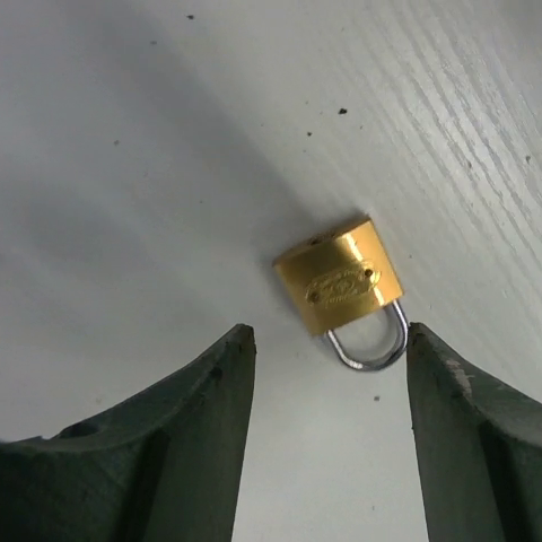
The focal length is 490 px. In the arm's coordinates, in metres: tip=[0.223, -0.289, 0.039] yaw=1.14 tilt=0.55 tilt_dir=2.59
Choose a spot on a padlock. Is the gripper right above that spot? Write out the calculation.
Padlock: at (337, 273)
Spot straight below the gripper: (326, 305)
Offset right in the picture ≈ 0.004 m
Offset up in the picture ≈ 0.011 m
Picture right, in the arm's axes = (cos(yaw), sin(yaw)) = (cos(1.14), sin(1.14)) = (0.418, 0.909)
Picture up, in the arm's axes = (-sin(yaw), cos(yaw)) = (-0.909, 0.418)
Move = offset right · picture right + offset up · picture up = 0.004 · (0.418, 0.909) + 0.011 · (-0.909, 0.418) = (-0.008, 0.008) m
New position = tip + move = (0.223, -0.289) + (-0.008, 0.008) = (0.215, -0.281) m
Length of the move = √((-0.008)² + 0.008²) = 0.011 m
Lined up (within 0.02 m)? 0.011 < 0.02, so yes
